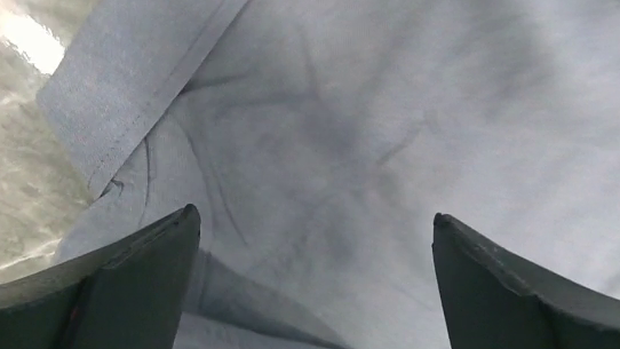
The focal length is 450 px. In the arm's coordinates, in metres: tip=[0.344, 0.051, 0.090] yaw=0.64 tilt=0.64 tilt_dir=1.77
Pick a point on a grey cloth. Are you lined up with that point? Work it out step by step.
Grey cloth: pixel (473, 56)
Spot straight below the gripper: (279, 165)
Error right in the image ≈ 0.092 m
Error up in the image ≈ 0.048 m
Image right, in the arm's axes = (cos(yaw), sin(yaw)) = (cos(0.64), sin(0.64)) = (0.802, 0.597)
Image up, in the arm's axes = (-sin(yaw), cos(yaw)) = (-0.597, 0.802)
Move = error right × image right + error up × image up = 0.092 × (0.802, 0.597) + 0.048 × (-0.597, 0.802) = (0.045, 0.093) m
Target = tip + move = (0.344, 0.051) + (0.045, 0.093) = (0.389, 0.144) m
Length of the move = √(0.045² + 0.093²) = 0.103 m
Lined up (within 0.02 m)? 0.103 ≥ 0.02, so no
